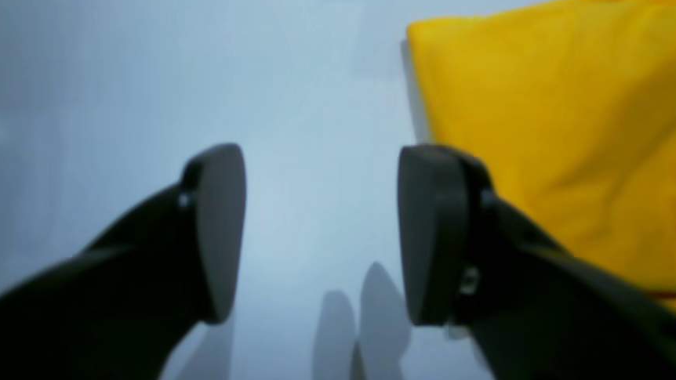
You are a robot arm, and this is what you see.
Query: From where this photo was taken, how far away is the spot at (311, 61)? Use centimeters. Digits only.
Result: 24.6
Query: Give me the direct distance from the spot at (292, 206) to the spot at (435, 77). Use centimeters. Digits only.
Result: 9.8
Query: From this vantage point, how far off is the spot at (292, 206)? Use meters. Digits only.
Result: 0.224
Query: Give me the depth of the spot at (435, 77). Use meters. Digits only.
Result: 0.213
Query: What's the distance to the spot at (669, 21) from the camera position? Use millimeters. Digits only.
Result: 199
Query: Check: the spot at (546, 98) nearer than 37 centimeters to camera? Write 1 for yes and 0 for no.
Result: 1
